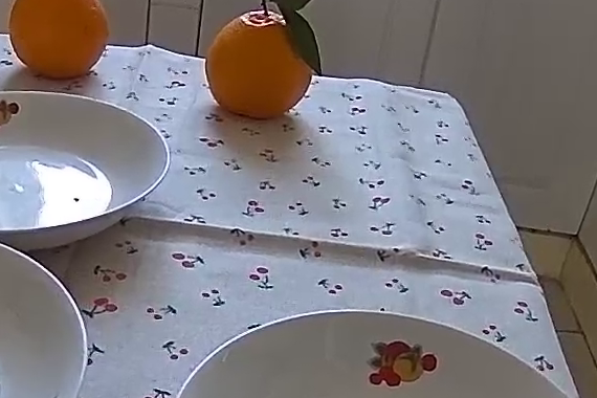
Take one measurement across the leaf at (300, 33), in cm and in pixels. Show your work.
Actual span ≈ 5.1 cm
Opposite edges: (291, 9), (316, 73)
Span in the image = √((316 − 291)² + (73 − 9)²) = 69 px
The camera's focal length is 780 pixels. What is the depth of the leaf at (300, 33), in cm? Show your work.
Distance from the camera = focal length × actual span / span in the image = 780 × 5.1 / 69 = 57.7 cm
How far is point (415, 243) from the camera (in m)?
0.47
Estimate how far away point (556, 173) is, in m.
1.34
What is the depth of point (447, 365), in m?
0.35
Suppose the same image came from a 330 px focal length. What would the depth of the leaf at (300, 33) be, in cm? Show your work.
Distance from the camera = focal length × actual span / span in the image = 330 × 5.1 / 69 = 24.4 cm
